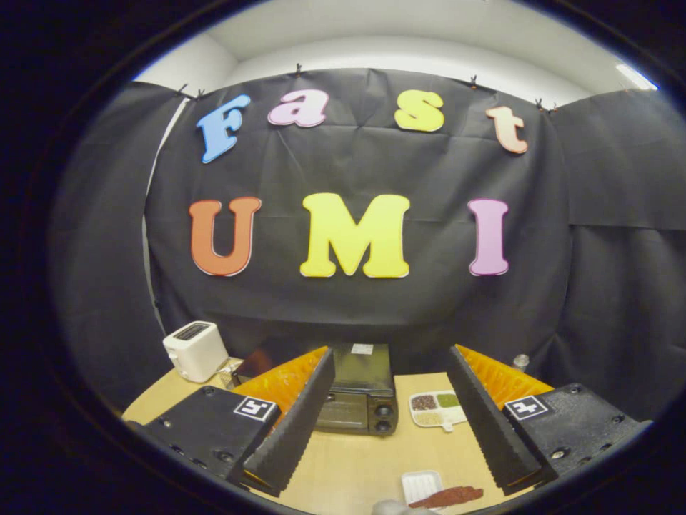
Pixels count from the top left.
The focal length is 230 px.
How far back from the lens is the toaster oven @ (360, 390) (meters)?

Around 0.360 meters.

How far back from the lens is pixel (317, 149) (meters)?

Around 0.722 meters.

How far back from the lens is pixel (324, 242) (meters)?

Around 0.748 meters.

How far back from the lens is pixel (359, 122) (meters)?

Around 0.698 meters.

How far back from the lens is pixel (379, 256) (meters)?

Around 0.731 meters.

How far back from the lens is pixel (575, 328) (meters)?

Around 0.517 meters.

